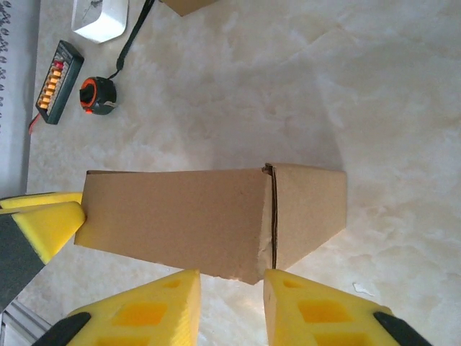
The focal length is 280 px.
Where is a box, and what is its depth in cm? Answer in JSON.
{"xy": [234, 223], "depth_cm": 12.7}
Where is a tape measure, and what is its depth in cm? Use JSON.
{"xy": [98, 93], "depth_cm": 41.2}
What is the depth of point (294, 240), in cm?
14.4
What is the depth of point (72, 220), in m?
0.186
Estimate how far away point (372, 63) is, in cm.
24.3
